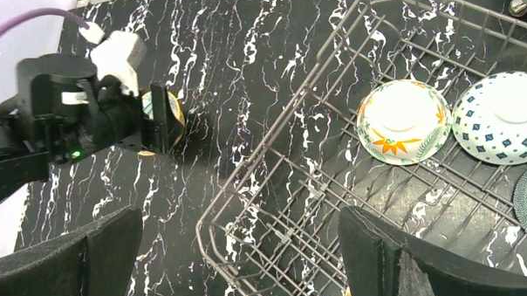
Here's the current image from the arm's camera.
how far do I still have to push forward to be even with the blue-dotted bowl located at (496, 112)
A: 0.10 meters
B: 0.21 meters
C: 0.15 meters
B: 0.21 meters
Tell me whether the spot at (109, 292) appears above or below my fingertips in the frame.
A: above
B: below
B: below
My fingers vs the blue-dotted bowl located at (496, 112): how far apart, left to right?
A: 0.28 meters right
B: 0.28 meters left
A: 0.28 meters right
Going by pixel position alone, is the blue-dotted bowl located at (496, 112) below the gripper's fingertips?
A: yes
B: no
B: no
